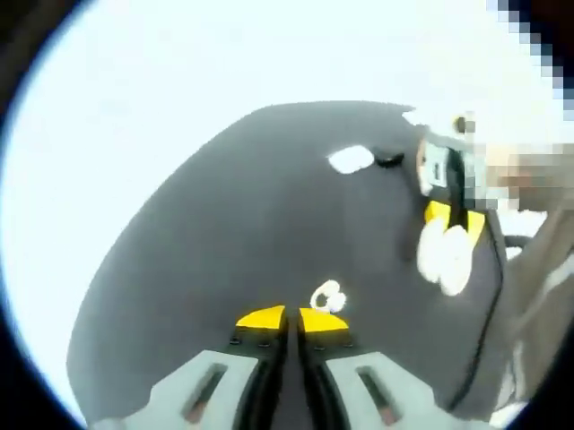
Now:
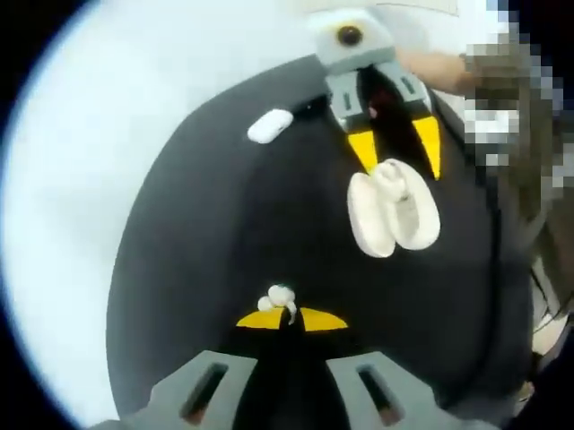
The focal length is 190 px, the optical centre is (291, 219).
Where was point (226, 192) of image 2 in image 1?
[299, 200]
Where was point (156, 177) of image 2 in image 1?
[214, 155]
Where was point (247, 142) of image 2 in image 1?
[325, 164]
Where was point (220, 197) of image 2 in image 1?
[292, 202]
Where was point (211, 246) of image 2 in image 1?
[273, 242]
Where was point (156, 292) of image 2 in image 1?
[189, 261]
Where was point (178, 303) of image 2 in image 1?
[215, 280]
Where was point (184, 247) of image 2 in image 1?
[240, 232]
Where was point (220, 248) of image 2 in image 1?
[284, 247]
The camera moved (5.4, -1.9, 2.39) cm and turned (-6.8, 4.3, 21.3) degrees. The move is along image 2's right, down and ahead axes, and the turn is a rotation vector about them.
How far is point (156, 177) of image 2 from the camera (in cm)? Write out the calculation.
In image 1: (214, 155)
Lens distortion: too large to triangulate
Depth by eye ≈ 37.1 cm
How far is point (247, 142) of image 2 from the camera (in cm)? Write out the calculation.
In image 1: (325, 164)
Lens distortion: too large to triangulate
Depth by eye ≈ 24.6 cm
